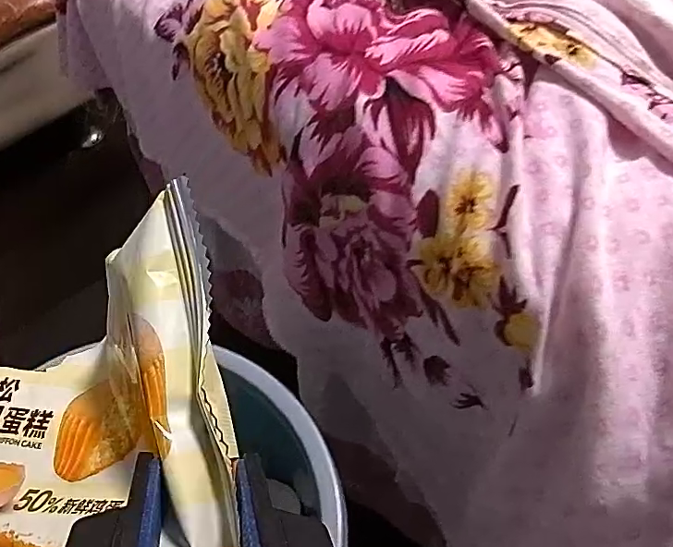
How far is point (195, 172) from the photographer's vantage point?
17.57 inches

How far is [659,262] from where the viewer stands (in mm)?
181

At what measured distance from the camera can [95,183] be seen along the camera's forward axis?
1.16 meters

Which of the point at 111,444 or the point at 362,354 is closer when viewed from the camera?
the point at 111,444

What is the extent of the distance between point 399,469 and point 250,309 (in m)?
0.28

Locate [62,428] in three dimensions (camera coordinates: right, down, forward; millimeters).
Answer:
(-80, 46, 149)

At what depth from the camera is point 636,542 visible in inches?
6.54

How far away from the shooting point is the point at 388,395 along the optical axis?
321mm

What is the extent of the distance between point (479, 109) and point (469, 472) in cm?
17.1

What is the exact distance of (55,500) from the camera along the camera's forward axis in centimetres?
13.0

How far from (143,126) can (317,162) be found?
29.1 cm

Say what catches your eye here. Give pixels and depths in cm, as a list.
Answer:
- wrapper (116, 447): 14.2 cm

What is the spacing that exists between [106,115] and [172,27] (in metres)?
0.99

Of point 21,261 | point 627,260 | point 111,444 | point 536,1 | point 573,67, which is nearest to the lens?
point 111,444

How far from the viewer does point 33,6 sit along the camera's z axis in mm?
903

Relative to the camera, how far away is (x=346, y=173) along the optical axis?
26.8 centimetres

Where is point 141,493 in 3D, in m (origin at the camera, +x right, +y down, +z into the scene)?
(-0.035, 0.041, 0.095)

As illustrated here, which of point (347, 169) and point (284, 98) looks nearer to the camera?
point (347, 169)
